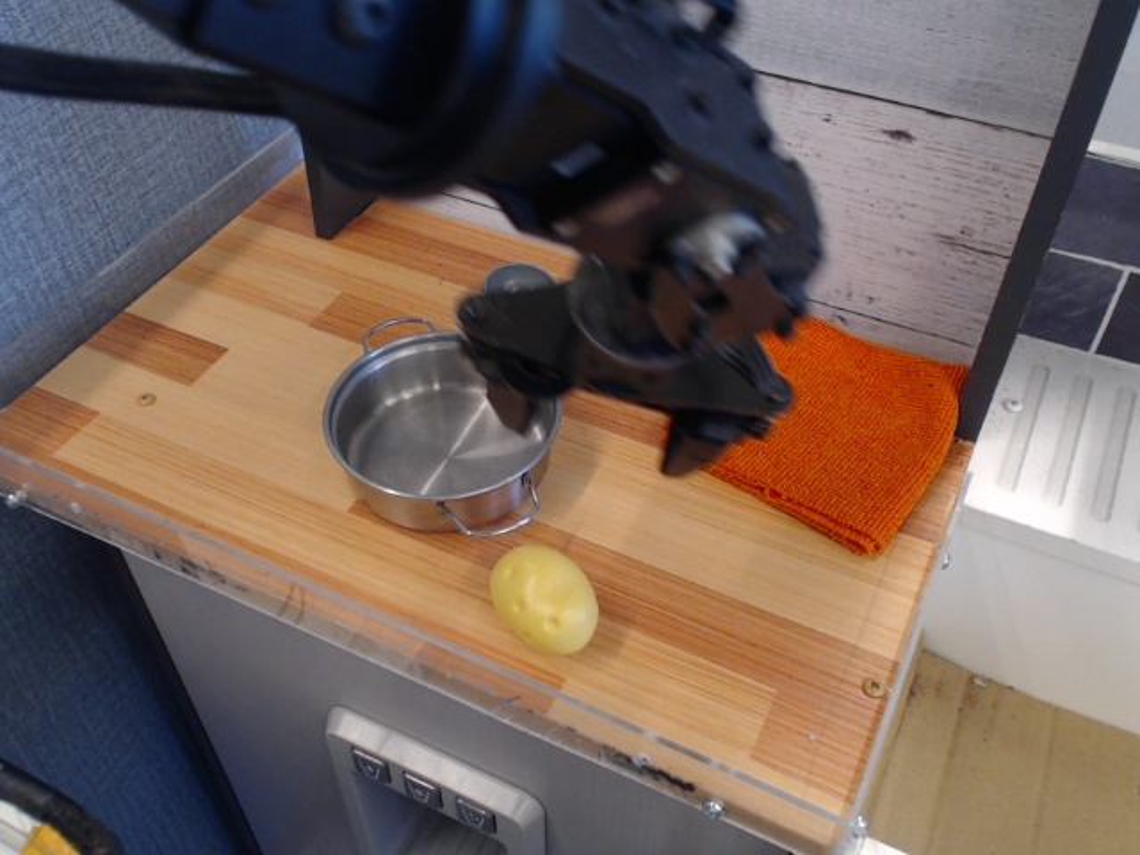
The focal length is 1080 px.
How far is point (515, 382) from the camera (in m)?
0.331
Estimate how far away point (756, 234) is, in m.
0.212
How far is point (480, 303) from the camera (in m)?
0.321
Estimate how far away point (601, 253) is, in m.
0.208
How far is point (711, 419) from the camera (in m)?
0.331
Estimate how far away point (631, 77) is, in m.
0.167
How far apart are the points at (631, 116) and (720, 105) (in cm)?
2.6
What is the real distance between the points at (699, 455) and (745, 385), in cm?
3.3
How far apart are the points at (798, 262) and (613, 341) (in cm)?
5.2
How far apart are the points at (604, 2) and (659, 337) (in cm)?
11.1
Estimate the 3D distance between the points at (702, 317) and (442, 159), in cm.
10.5
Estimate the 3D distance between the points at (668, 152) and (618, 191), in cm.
1.1
